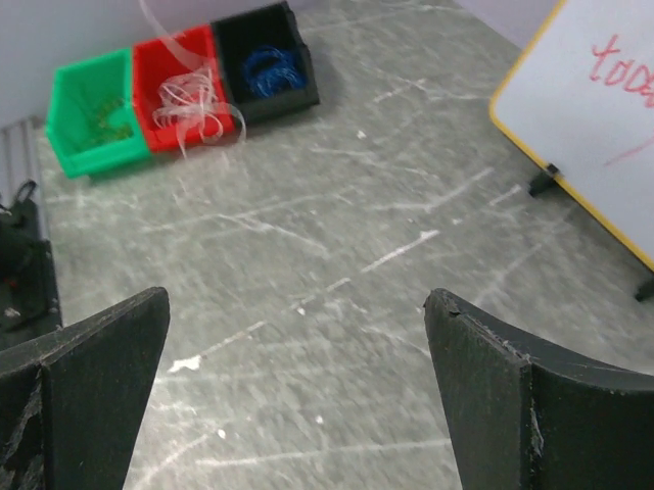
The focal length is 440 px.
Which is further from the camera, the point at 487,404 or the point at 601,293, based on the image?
the point at 601,293

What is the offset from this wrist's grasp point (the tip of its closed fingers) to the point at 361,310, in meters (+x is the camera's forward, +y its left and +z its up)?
(0.316, -0.046, -0.051)

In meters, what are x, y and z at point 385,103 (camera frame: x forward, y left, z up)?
(0.619, -0.081, 0.197)

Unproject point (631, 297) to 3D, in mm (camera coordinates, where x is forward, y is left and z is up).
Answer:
(434, -293, -51)

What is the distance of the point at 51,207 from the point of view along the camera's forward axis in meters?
0.61

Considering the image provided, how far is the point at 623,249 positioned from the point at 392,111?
321 mm

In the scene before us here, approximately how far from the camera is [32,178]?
64.4cm

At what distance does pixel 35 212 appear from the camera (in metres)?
0.60

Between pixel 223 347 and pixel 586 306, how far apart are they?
365 mm

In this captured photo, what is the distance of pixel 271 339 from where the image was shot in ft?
1.52

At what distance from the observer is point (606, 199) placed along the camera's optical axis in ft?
1.48

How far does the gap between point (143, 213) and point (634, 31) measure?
57.7 centimetres

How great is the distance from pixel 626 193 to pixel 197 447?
0.48m

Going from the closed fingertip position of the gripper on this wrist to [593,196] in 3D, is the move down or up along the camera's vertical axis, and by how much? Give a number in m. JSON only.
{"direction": "up", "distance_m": 0.068}

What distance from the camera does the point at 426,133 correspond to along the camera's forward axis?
0.58 metres

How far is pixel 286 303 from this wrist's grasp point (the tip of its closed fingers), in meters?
0.34

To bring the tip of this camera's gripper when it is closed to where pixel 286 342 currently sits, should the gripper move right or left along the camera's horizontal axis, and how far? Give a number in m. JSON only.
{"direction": "left", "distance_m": 0.032}

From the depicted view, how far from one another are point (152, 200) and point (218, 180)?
92 mm

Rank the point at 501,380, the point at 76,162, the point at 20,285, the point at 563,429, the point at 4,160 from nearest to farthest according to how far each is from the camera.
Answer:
the point at 563,429 → the point at 501,380 → the point at 20,285 → the point at 76,162 → the point at 4,160

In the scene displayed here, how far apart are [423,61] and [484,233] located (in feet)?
1.00

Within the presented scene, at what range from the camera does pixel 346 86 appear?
0.65 m

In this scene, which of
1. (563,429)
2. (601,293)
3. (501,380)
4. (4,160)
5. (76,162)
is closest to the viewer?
(563,429)

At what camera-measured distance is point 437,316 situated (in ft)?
0.44

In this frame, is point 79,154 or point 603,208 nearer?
point 603,208

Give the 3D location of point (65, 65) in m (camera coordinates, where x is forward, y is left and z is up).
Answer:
(0.687, 0.417, 0.286)

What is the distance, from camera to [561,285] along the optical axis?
45.0 centimetres

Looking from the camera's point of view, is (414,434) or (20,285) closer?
(414,434)
